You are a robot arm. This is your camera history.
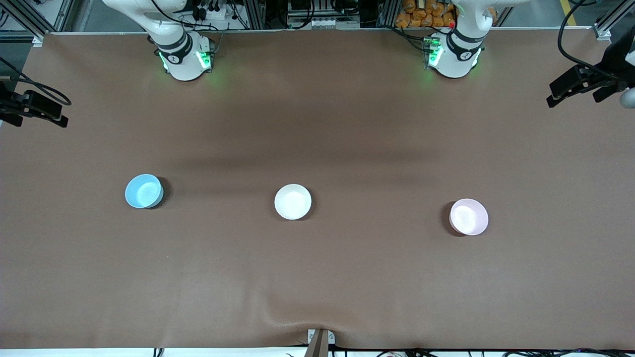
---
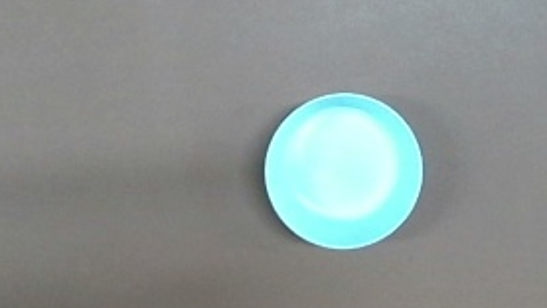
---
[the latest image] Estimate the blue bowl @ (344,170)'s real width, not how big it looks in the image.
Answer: about 12.5 centimetres
